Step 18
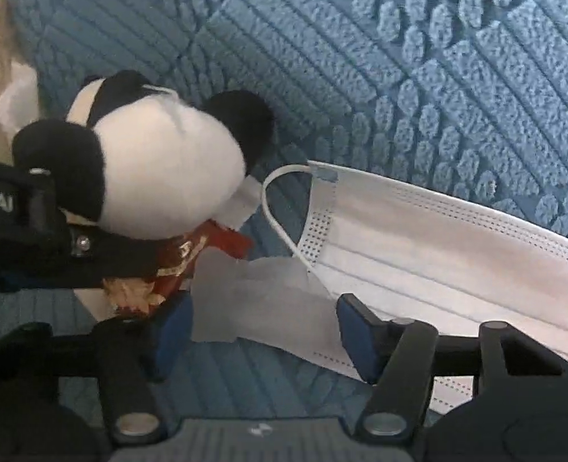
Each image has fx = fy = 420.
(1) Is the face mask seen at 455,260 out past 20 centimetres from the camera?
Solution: nope
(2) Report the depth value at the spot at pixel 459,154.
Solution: ~13.6 centimetres
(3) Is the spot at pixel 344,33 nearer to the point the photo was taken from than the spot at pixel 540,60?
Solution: nope
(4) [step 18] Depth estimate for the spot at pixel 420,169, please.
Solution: ~14.7 centimetres
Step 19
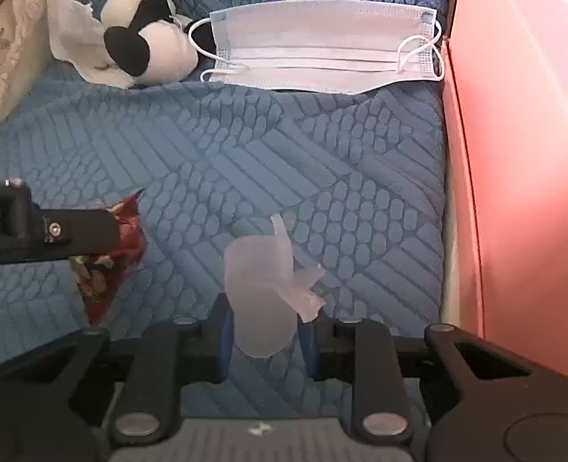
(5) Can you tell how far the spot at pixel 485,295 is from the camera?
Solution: ~16.7 centimetres
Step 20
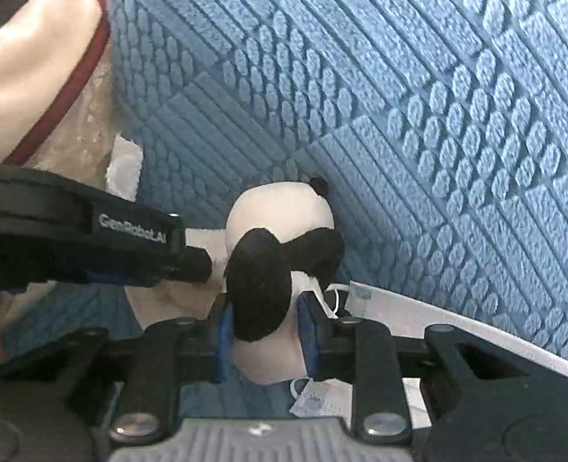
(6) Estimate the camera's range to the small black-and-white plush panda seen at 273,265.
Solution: ~13.1 centimetres
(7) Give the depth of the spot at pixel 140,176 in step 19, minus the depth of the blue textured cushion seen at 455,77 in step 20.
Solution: 11.6 centimetres
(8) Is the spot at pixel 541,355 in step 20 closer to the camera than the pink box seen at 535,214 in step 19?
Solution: nope
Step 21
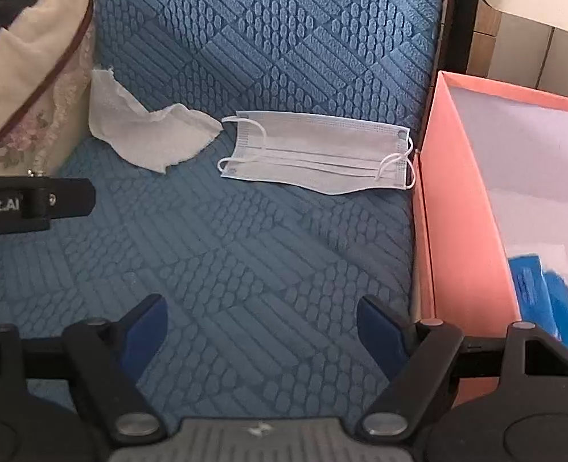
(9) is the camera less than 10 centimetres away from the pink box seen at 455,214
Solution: nope
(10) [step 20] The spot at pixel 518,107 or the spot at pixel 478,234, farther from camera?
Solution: the spot at pixel 478,234
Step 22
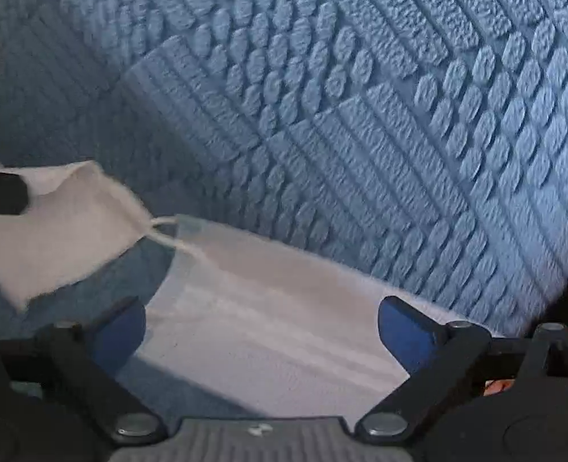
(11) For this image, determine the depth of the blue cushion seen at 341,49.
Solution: ~13.8 centimetres
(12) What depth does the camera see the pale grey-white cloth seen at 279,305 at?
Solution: ~20.3 centimetres
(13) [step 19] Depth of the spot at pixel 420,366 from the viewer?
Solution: ~8.8 centimetres
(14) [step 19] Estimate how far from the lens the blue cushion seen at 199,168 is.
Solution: ~25.5 centimetres
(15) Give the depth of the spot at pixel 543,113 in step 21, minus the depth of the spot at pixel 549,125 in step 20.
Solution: 19.4 centimetres
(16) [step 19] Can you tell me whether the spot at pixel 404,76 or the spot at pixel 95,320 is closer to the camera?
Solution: the spot at pixel 95,320
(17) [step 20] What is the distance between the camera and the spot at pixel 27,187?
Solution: ~10.4 centimetres
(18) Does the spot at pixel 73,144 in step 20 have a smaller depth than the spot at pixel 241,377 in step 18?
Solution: nope
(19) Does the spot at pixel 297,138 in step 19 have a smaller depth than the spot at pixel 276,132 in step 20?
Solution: nope
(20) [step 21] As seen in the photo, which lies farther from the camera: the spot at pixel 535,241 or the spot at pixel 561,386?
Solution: the spot at pixel 535,241
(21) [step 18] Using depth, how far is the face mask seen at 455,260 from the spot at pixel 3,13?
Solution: ~25.0 centimetres
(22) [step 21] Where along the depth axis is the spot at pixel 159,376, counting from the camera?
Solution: ~24.0 centimetres
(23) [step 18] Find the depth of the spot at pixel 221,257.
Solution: ~17.2 centimetres
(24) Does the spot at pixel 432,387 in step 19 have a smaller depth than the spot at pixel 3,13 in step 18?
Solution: yep
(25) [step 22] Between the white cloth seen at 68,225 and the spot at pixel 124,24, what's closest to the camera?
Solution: the spot at pixel 124,24
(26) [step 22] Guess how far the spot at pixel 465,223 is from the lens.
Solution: ~15.4 centimetres
